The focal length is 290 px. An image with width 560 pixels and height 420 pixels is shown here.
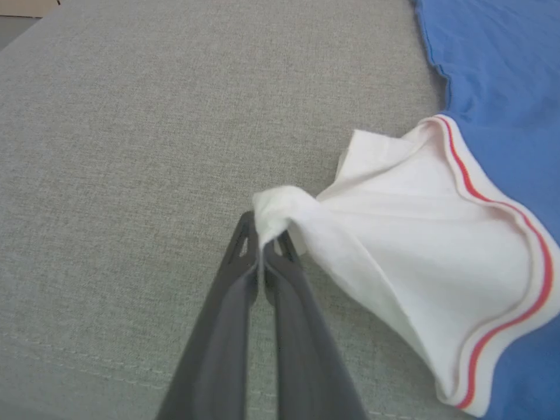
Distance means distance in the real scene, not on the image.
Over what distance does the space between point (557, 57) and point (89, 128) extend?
369 mm

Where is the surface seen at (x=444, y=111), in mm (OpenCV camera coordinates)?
(104, -63, 190)

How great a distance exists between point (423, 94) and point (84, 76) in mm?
253

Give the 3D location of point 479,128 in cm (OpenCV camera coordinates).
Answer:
(11.9, -4.9, 18.0)

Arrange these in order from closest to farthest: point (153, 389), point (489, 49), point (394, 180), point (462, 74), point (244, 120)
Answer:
1. point (153, 389)
2. point (394, 180)
3. point (244, 120)
4. point (462, 74)
5. point (489, 49)

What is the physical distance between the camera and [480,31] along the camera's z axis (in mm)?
254

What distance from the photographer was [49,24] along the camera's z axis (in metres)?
0.245

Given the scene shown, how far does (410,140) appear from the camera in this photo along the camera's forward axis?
17.4 cm

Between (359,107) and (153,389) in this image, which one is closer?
(153,389)

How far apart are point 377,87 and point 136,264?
19.5 cm

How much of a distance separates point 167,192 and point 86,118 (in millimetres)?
89

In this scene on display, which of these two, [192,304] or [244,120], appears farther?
[244,120]

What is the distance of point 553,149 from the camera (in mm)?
180

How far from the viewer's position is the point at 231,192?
0.522 ft

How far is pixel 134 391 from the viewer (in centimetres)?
11.4

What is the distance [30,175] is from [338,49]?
23.8 centimetres

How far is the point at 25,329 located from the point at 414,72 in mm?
288

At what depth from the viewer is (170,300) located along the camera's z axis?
13.2 centimetres

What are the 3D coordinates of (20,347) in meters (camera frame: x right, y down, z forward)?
(-0.120, 0.065, 0.117)

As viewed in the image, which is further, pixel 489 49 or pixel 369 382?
pixel 489 49

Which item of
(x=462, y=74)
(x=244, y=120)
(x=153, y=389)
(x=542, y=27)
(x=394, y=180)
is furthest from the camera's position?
(x=542, y=27)

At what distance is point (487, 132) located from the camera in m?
0.180

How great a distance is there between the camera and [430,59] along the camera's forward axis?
221 mm
